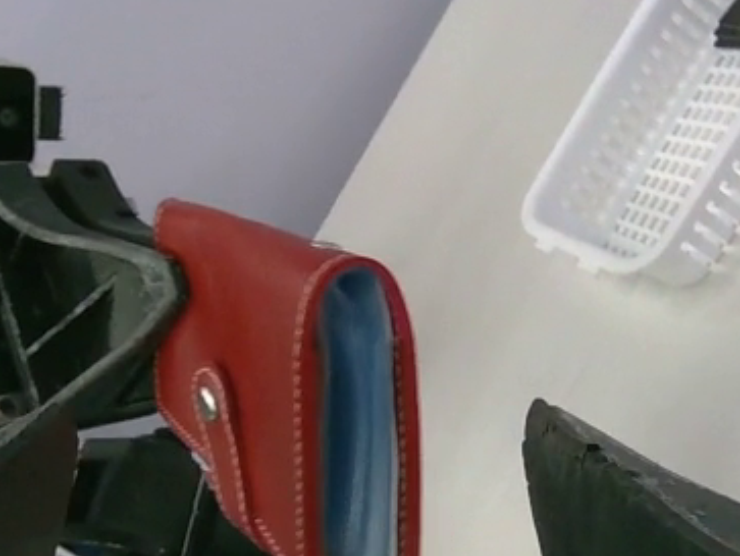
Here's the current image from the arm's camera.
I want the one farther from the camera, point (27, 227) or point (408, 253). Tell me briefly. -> Point (408, 253).
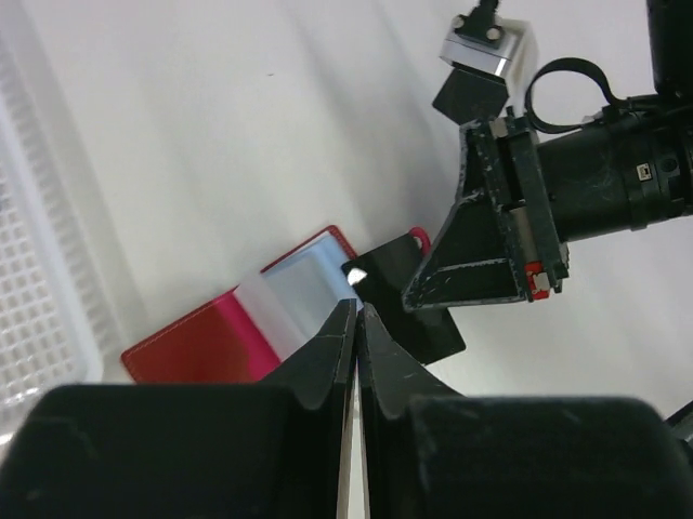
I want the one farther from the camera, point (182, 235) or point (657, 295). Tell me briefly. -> Point (657, 295).
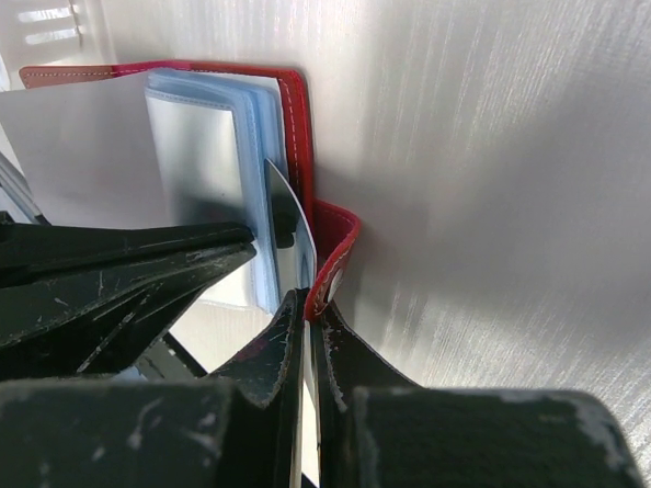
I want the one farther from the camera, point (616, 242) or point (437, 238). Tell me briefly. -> Point (437, 238).
